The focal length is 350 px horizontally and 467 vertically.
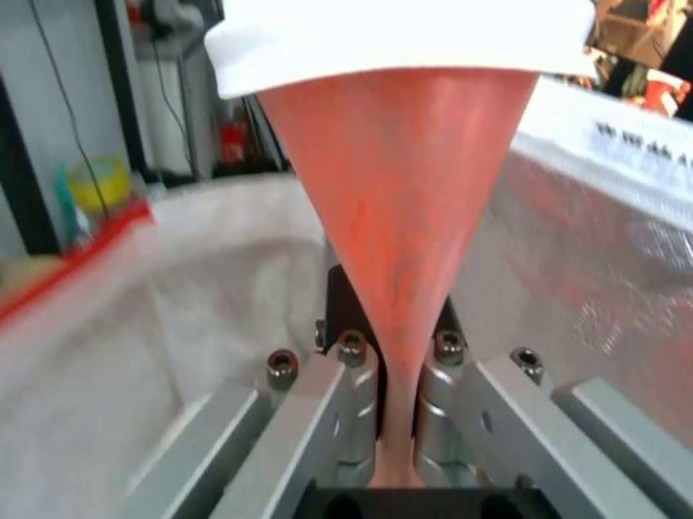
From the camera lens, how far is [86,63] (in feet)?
3.069

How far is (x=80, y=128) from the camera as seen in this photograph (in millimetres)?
907

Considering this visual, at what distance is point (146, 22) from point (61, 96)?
862 millimetres

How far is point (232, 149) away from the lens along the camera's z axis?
2360 mm

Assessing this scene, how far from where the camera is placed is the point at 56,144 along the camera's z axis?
804 mm

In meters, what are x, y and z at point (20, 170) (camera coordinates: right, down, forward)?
(-0.628, -0.133, 0.669)

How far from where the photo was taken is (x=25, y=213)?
0.690 m

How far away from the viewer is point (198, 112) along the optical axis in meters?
1.872

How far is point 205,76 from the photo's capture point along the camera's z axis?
201.5cm

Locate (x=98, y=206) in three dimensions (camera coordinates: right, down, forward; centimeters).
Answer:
(-56.4, -9.5, 78.9)

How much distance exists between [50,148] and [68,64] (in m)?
0.194

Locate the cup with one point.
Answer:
[405,180]

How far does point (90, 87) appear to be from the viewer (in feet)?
3.141

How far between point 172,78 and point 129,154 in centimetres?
49.9

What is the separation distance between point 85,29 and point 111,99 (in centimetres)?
16.8
